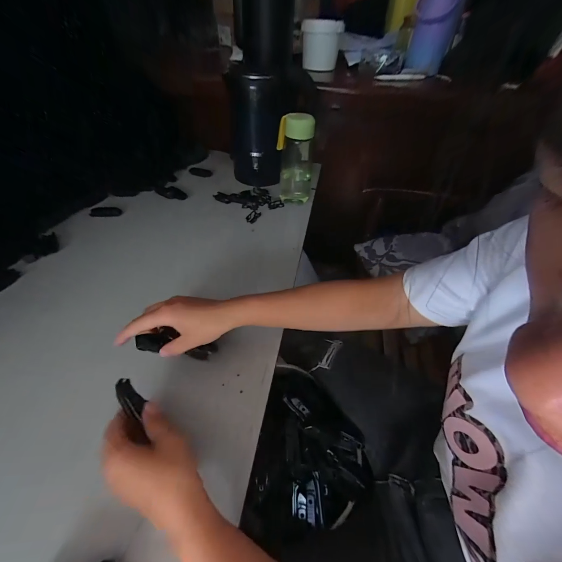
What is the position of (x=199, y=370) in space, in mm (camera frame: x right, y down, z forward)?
(-110, 121, 349)

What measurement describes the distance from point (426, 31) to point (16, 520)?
3.939 ft

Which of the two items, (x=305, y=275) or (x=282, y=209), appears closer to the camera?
(x=282, y=209)

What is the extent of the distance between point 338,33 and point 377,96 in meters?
0.190

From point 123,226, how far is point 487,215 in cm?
96.4

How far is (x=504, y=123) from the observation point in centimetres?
74.8

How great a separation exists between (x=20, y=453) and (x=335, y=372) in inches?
20.23

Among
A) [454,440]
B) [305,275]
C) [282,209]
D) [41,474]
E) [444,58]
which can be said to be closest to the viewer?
[454,440]

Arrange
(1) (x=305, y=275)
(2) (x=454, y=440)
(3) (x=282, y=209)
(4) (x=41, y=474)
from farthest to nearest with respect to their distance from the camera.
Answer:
(1) (x=305, y=275) > (3) (x=282, y=209) > (4) (x=41, y=474) > (2) (x=454, y=440)

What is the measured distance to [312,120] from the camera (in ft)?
1.730

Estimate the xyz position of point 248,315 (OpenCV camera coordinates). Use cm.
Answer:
(-4.2, 4.4, 33.1)

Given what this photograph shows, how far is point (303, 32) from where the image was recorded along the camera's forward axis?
69.3 cm

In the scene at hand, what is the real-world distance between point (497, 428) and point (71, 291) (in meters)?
0.667

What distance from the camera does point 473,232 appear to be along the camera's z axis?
742mm

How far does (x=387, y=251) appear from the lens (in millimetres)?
779

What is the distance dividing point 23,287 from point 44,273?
45 mm

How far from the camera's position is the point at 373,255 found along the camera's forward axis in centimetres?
80.8

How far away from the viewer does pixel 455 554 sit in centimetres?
29.7

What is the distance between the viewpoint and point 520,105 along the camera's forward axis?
702 millimetres

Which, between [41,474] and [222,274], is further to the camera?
[222,274]

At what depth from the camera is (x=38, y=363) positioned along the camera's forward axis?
1.310 feet

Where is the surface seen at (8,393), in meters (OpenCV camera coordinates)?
(-0.377, 0.156, 0.359)

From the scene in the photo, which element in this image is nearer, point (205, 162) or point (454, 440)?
point (454, 440)
